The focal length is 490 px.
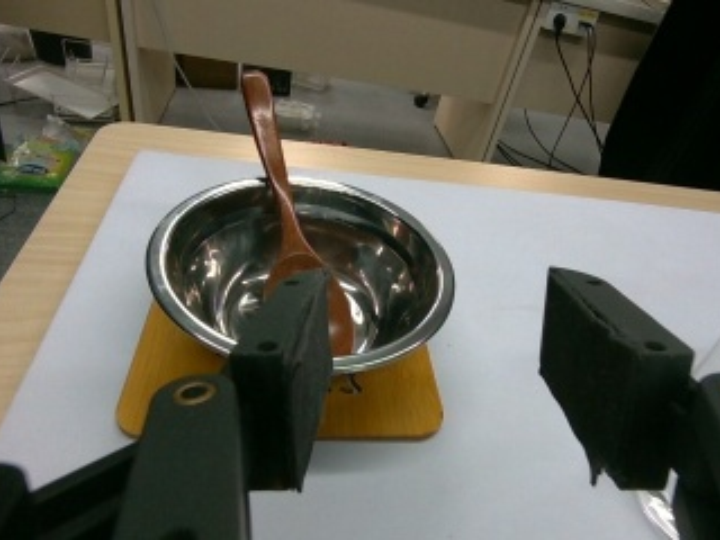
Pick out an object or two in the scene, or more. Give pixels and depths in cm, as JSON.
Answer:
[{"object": "brown wooden spoon", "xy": [282, 212], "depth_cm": 25.7}, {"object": "wooden coaster", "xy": [372, 410], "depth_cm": 22.3}, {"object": "steel bowl", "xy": [226, 246], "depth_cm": 25.9}]

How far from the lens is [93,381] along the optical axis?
21.8 cm

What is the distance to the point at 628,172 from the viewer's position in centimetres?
158.5

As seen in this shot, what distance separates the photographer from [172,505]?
0.169 ft

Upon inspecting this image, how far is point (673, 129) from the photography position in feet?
4.66

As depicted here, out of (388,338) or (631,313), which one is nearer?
(631,313)

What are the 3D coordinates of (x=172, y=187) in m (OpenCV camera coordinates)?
(-0.125, -0.055, 0.338)

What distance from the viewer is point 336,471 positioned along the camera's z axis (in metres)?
0.20

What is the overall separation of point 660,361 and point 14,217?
151.9cm

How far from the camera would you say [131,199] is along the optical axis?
322mm

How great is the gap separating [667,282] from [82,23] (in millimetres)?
1609

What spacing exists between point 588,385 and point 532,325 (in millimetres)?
221

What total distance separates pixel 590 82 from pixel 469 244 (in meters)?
1.60

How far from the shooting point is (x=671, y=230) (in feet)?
1.37

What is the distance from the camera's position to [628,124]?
150.4cm

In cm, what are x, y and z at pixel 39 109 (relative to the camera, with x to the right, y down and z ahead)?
(-107.3, -54.1, 171.5)

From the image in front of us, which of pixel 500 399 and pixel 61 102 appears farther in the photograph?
pixel 61 102

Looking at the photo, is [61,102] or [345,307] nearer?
[345,307]
